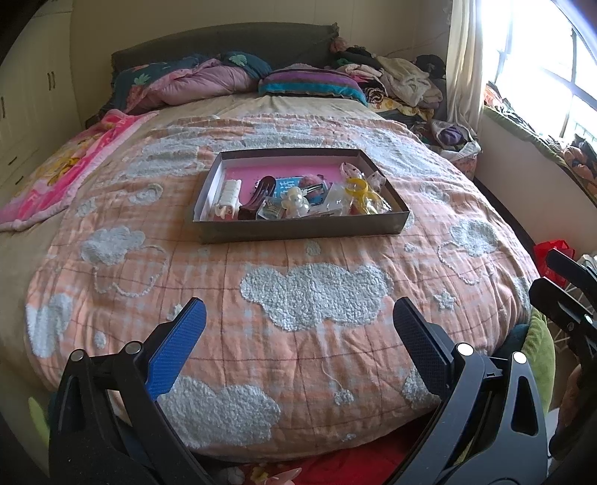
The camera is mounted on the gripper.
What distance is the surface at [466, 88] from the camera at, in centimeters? The camera is 114.4 cm from the surface at [466, 88].
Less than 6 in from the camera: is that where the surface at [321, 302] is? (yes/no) No.
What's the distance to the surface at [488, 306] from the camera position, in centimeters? Looks like 24.0 cm.
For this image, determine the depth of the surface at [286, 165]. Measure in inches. Maybe 18.0 in.
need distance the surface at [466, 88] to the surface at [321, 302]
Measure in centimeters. 201.0 cm
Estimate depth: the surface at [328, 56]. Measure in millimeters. The surface at [328, 56] sits about 1586 mm away.
